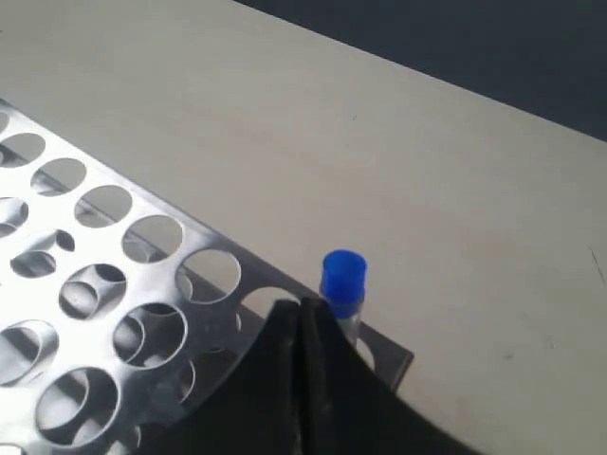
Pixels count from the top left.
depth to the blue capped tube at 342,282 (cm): 11.7
